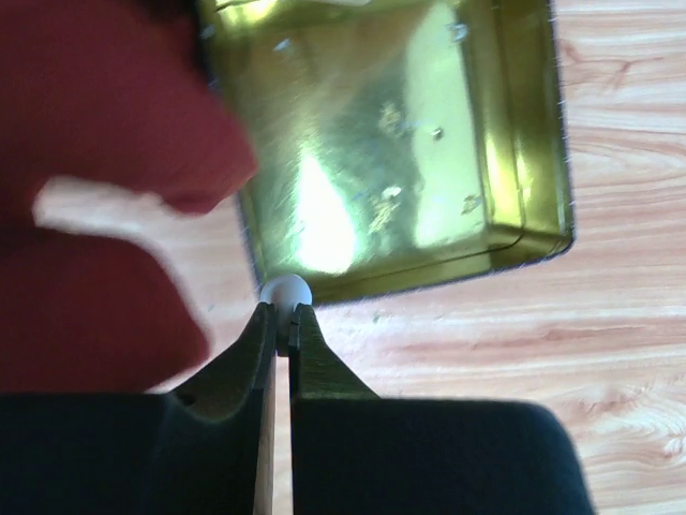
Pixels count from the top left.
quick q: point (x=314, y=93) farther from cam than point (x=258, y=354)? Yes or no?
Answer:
yes
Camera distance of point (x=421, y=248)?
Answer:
29.2 cm
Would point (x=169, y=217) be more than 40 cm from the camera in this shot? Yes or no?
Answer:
no
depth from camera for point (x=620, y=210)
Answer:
31.5 cm
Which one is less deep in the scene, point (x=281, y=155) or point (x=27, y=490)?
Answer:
point (x=27, y=490)
